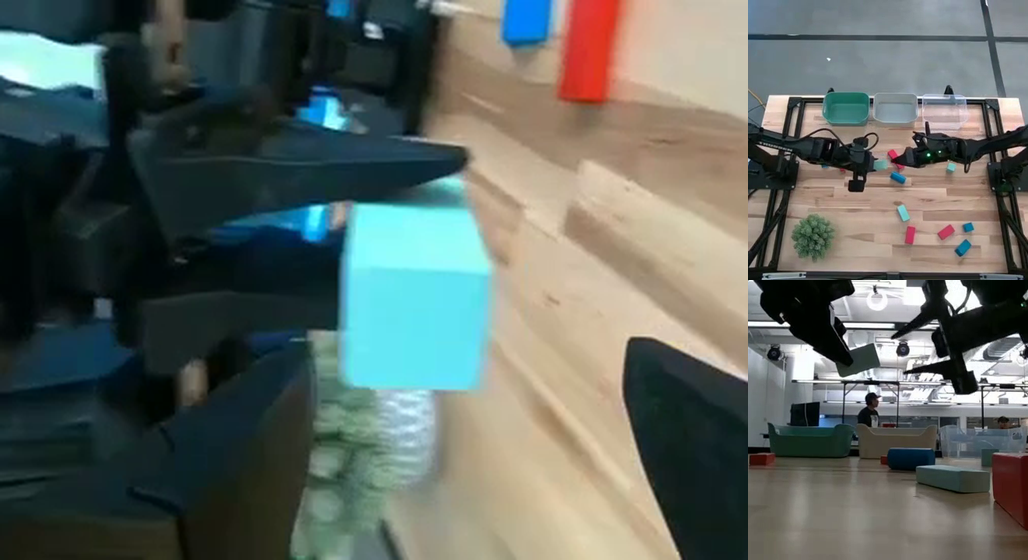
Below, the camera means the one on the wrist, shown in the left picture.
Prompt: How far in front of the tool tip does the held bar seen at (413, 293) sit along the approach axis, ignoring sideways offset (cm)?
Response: About 3.3cm

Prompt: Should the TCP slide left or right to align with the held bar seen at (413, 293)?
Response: Left

